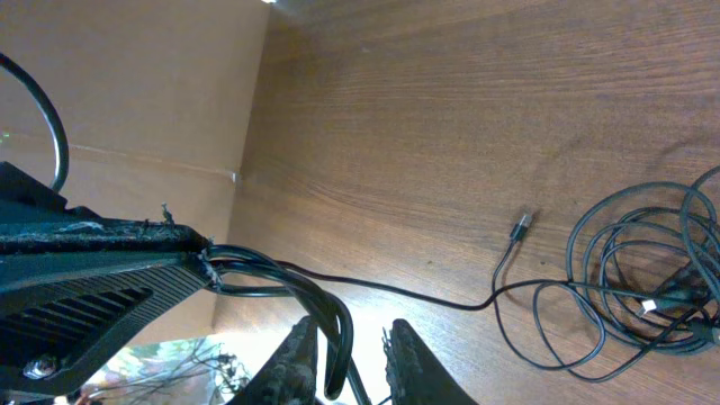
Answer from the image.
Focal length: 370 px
From where the camera sits, does the point at (38, 47) lie nearer than the point at (206, 164)? Write 1 for yes and 0 for no.
Answer: 1
Work out how far the point at (654, 117) is from the camera's viewpoint. Tell me briefly.
Answer: Looks like 311 mm.
Can you tell me whether the point at (267, 88) or the point at (228, 360) is closer to the camera? Answer in a sentence.
Answer: That would be the point at (267, 88).
Distance of the point at (563, 54) from camera < 200 mm? Write 1 for yes and 0 for no.
Answer: 0
